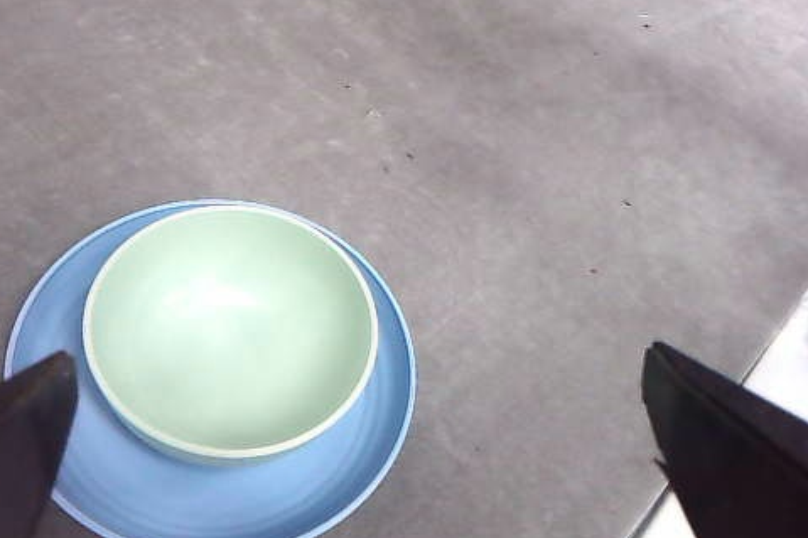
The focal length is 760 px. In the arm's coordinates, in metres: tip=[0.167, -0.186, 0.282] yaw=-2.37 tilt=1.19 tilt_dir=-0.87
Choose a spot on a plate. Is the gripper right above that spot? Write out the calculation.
Plate: at (385, 408)
Spot straight below the gripper: below the picture
Gap right in the picture ≈ 0.050 m
Gap up in the picture ≈ 0.134 m
Picture right, in the arm's axes = (cos(yaw), sin(yaw)) = (cos(-2.37), sin(-2.37)) = (-0.717, -0.697)
Picture up, in the arm's axes = (-sin(yaw), cos(yaw)) = (0.697, -0.717)
Move = gap right × picture right + gap up × picture up = 0.050 × (-0.717, -0.697) + 0.134 × (0.697, -0.717) = (0.058, -0.131) m
New position = tip + move = (0.167, -0.186) + (0.058, -0.131) = (0.225, -0.317) m
Distance to move = √(0.058² + (-0.131)²) = 0.143 m
Lined up (within 0.02 m)? 0.143 ≥ 0.02, so no
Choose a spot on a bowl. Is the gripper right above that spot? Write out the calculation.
Bowl: at (230, 326)
Spot straight below the gripper: below the picture
Gap right in the picture ≈ -0.031 m
Gap up in the picture ≈ 0.181 m
Picture right, in the arm's axes = (cos(yaw), sin(yaw)) = (cos(-2.37), sin(-2.37)) = (-0.717, -0.697)
Picture up, in the arm's axes = (-sin(yaw), cos(yaw)) = (0.697, -0.717)
Move = gap right × picture right + gap up × picture up = -0.031 × (-0.717, -0.697) + 0.181 × (0.697, -0.717) = (0.148, -0.108) m
New position = tip + move = (0.167, -0.186) + (0.148, -0.108) = (0.315, -0.294) m
Distance to move = √(0.148² + (-0.108)²) = 0.183 m
Lined up (within 0.02 m)? 0.183 ≥ 0.02, so no
